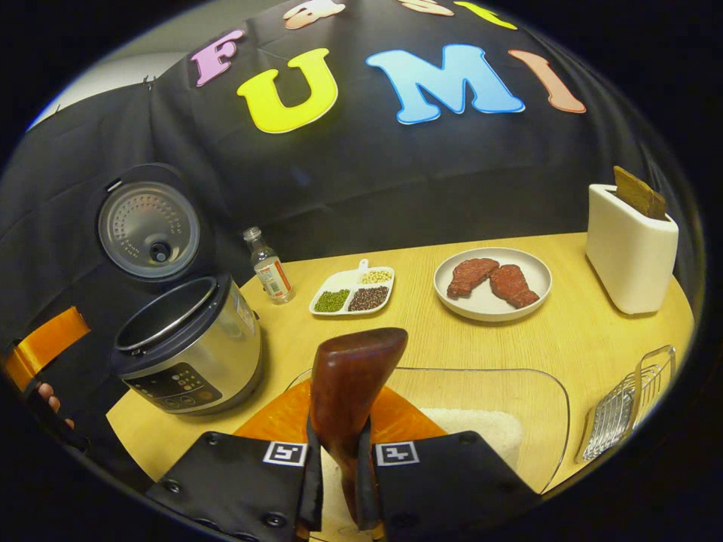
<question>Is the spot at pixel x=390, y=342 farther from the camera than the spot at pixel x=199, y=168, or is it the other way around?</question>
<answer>The spot at pixel x=199, y=168.</answer>
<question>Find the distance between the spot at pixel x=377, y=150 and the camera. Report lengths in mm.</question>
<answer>Roughly 513 mm.</answer>
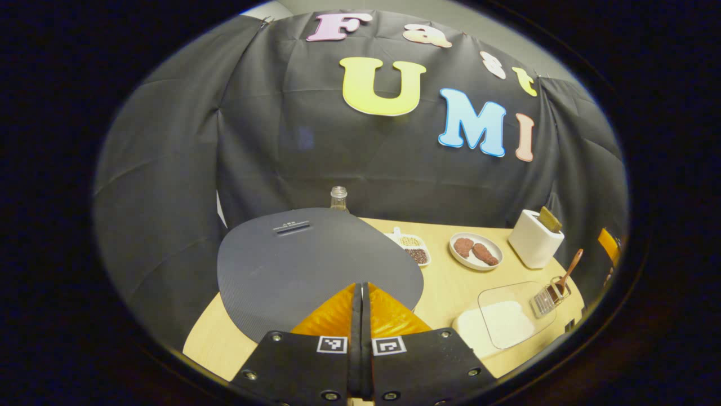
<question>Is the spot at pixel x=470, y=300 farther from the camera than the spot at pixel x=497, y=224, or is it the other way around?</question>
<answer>The spot at pixel x=497, y=224.</answer>
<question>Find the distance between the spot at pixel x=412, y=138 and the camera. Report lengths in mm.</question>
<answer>Roughly 655 mm.</answer>
